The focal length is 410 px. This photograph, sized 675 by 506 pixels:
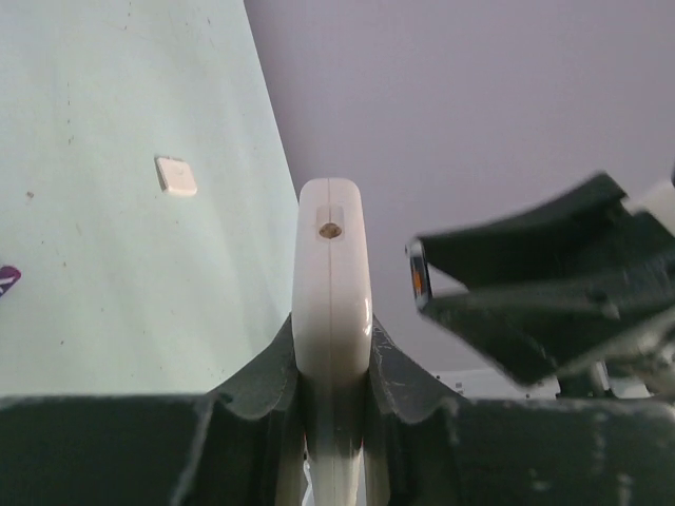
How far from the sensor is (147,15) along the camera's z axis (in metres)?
0.412

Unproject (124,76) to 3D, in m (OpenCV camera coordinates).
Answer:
(-0.190, -0.158, 0.359)

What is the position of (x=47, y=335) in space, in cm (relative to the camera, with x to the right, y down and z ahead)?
(-17.3, 4.7, 24.1)

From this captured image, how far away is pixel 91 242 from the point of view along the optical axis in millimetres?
286

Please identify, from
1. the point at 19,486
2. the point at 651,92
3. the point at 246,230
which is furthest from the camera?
the point at 651,92

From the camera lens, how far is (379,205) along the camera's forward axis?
80.6cm

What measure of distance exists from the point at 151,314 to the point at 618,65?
2.530 ft

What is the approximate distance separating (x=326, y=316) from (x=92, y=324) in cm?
25.5

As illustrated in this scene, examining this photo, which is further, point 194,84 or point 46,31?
point 194,84

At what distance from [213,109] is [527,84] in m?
0.523

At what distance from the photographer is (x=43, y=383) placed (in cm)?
23.3

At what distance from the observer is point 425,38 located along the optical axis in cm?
72.2

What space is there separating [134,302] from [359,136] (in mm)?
571

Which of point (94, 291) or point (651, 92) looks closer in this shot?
point (94, 291)

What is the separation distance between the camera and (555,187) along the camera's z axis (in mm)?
721

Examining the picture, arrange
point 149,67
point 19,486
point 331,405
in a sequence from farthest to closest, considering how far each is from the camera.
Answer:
point 149,67 → point 331,405 → point 19,486

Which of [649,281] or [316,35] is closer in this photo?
[649,281]

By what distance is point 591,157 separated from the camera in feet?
2.290

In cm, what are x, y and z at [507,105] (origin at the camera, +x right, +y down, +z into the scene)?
(29.0, -26.2, 71.2)

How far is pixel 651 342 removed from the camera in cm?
23.5

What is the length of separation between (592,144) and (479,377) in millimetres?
452

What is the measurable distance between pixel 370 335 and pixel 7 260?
236 mm

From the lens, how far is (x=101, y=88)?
328 millimetres
